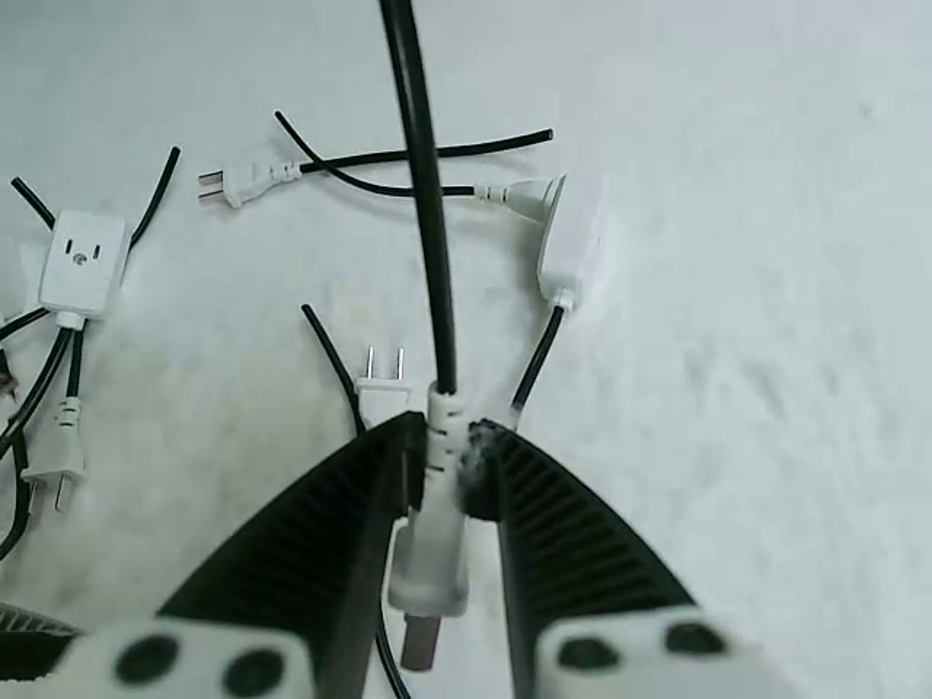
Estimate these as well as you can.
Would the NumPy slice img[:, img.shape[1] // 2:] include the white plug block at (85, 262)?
no
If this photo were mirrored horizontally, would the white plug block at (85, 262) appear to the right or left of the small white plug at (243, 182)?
right
